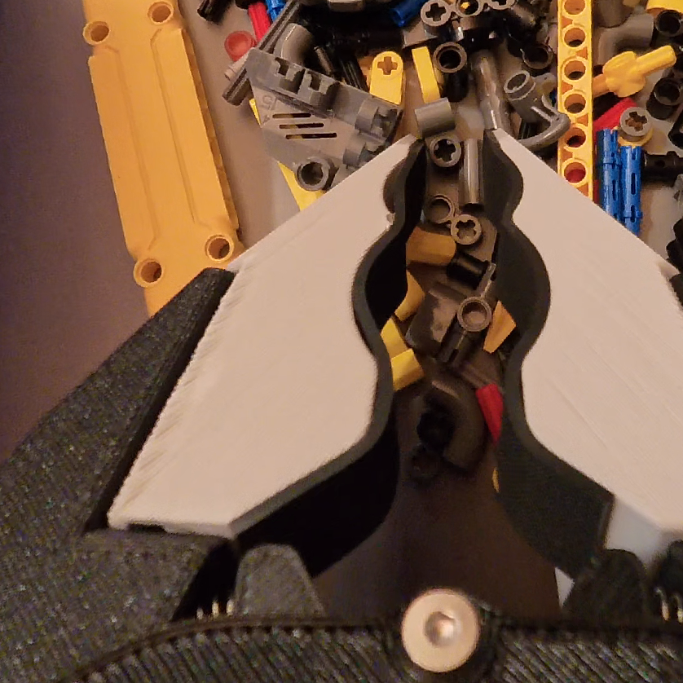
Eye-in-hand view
Question: Point (x=555, y=263) and point (x=122, y=24): how much farther off is the second one? [metres]
Answer: about 0.071 metres

Question: Point (x=521, y=632) and point (x=434, y=402): how much farther off is the second one? [metres]
Answer: about 0.087 metres

Question: Point (x=617, y=252) and point (x=46, y=360): how much farther off is the second one? [metres]
Answer: about 0.076 metres

Question: Could you tell me how far apart point (x=521, y=632) and point (x=438, y=442) really are? [metres]
Answer: about 0.088 metres

Question: Give the depth of point (x=438, y=442) relative to the camera. [metres]
Answer: about 0.143 metres

